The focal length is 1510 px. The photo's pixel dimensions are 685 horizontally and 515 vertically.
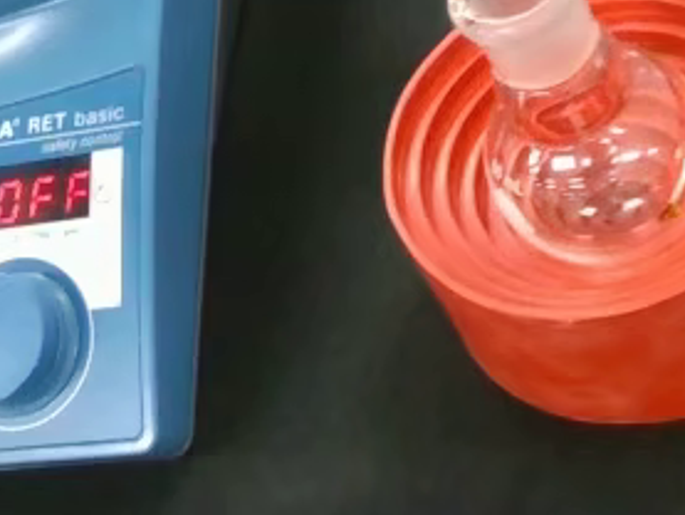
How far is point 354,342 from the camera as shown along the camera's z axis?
1.213 feet

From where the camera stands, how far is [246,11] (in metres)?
0.445

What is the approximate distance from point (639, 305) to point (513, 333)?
0.096 feet

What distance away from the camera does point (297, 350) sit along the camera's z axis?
0.375 metres

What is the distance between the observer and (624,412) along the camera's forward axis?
329mm

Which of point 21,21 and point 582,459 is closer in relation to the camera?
point 582,459

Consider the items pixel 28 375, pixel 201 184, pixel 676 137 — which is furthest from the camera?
pixel 201 184

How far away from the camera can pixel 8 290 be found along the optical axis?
352 millimetres

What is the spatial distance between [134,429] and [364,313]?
0.211 ft

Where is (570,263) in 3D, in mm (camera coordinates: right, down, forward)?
(48, 1, 321)

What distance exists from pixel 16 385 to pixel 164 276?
4.2 centimetres

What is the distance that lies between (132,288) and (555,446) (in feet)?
0.340

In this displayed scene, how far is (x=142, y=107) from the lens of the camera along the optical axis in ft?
1.196

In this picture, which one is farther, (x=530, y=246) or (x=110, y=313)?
(x=110, y=313)

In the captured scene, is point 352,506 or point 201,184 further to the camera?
point 201,184

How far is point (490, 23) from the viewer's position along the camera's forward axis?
283mm

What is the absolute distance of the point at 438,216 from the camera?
33.3 centimetres

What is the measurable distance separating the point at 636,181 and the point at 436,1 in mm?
127

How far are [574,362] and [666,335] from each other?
0.83 inches

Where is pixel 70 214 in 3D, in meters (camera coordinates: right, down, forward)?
(-0.066, -0.011, 0.365)

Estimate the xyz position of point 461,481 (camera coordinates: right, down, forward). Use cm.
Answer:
(2.6, 5.0, 34.0)

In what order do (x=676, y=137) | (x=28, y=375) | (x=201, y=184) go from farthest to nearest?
(x=201, y=184), (x=28, y=375), (x=676, y=137)

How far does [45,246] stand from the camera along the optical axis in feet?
1.197
